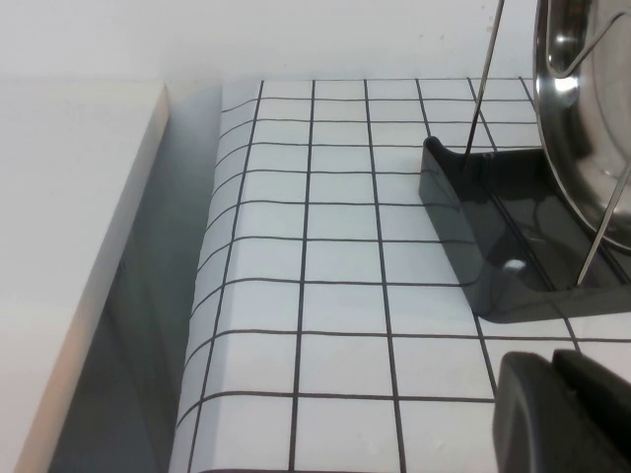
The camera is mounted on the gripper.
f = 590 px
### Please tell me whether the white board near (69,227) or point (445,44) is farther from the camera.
Between point (445,44) and the white board near (69,227), the one that lies farther from the camera is point (445,44).

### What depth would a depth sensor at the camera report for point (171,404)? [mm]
In camera coordinates, point (171,404) has a depth of 845 mm.

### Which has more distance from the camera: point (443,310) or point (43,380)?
As for point (43,380) and point (443,310), the farther away is point (443,310).

